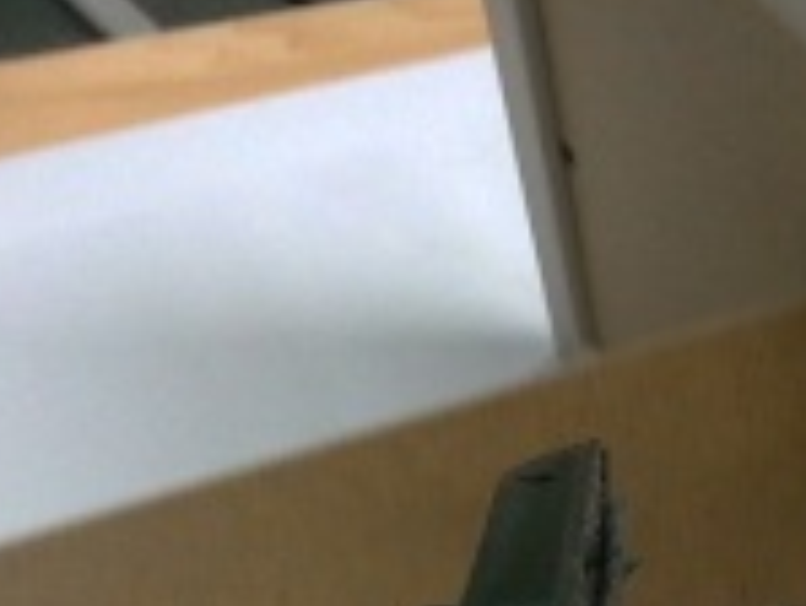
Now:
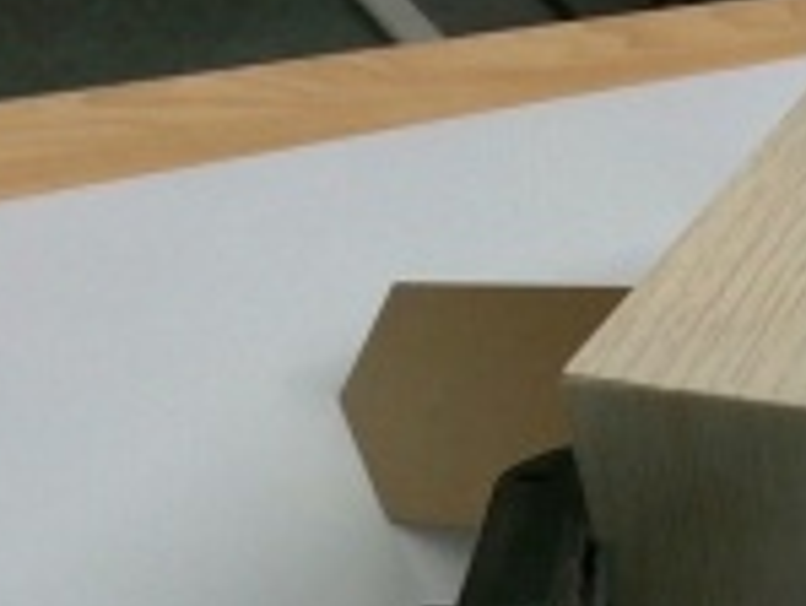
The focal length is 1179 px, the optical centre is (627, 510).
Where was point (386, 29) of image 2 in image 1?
[106, 35]
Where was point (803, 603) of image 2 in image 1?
moved
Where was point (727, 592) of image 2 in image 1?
moved
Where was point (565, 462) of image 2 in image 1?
on the gripper
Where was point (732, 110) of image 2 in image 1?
[406, 113]
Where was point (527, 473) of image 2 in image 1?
on the gripper
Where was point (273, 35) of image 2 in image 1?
out of view
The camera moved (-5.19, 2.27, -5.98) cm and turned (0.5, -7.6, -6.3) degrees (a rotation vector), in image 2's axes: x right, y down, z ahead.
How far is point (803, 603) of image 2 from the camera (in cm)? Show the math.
Match in image 1: it moved, so can't triangulate
Depth ≈ 8.7 cm
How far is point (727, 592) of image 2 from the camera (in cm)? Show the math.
Match in image 1: it moved, so can't triangulate
Depth ≈ 8.9 cm
